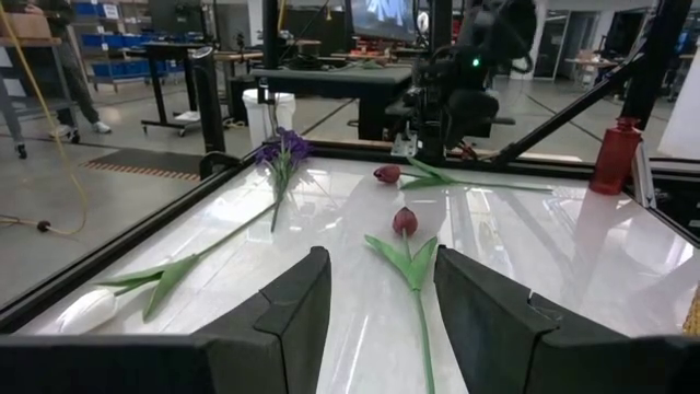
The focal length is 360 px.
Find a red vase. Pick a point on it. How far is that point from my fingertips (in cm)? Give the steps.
Where the fingertips would meet: pixel (386, 262), depth ≈ 11.0 cm
Red vase: pixel (615, 153), depth ≈ 62.5 cm
Ahead = object depth - fingertip depth = 62.5 - 11.0 = 51.5 cm
Right of the fingertips ≈ 45.7 cm
Down from the fingertips ≈ -10.2 cm
Straight-line distance = √(ahead² + right² + down²) = √(51.5² + 45.7² + (-10.2)²) = 69.6 cm
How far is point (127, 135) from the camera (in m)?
3.93
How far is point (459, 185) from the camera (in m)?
0.66
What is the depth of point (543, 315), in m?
0.06
